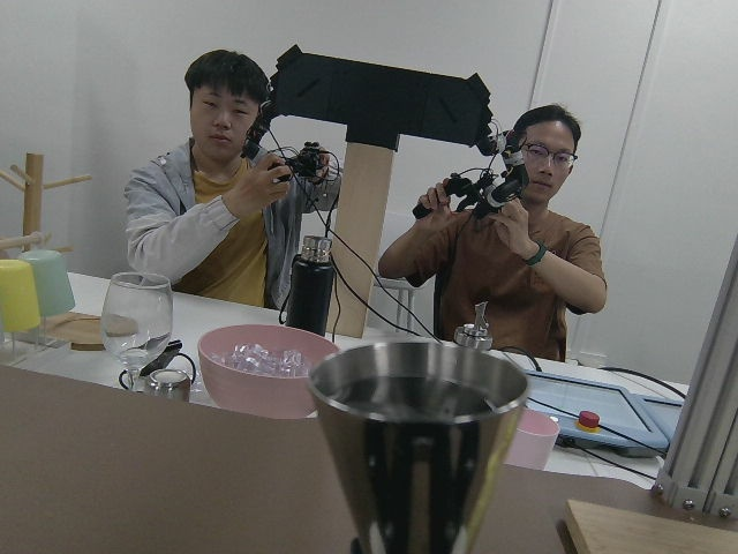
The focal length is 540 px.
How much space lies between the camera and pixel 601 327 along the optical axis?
2386 millimetres

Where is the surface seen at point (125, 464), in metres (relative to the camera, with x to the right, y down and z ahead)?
(-0.191, 0.144, 0.418)

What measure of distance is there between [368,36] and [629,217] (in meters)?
1.338

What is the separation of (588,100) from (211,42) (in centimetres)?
158.8

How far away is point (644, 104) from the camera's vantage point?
2191 millimetres

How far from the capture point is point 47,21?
225.3 centimetres

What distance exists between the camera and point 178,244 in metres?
1.133

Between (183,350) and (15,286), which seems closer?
(15,286)

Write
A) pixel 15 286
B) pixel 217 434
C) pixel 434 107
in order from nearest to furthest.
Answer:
pixel 217 434
pixel 15 286
pixel 434 107

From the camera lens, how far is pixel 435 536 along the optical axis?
185 millimetres

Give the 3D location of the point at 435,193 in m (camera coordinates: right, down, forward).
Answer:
(0.153, -0.202, 1.246)

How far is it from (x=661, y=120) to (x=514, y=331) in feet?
4.396

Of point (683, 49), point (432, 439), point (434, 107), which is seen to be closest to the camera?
point (432, 439)

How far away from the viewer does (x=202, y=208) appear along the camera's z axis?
1130mm

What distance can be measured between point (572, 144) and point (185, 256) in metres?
1.029

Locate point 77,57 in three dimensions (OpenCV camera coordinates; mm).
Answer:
(-1245, -951, 2279)

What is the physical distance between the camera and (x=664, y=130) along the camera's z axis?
221.1 centimetres

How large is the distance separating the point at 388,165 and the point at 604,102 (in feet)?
5.104

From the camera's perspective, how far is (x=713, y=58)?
2146 mm

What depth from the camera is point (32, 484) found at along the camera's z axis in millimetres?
378

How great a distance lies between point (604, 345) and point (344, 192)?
178.9cm

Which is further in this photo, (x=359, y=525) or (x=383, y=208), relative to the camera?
(x=383, y=208)

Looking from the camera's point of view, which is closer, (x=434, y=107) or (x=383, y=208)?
(x=434, y=107)
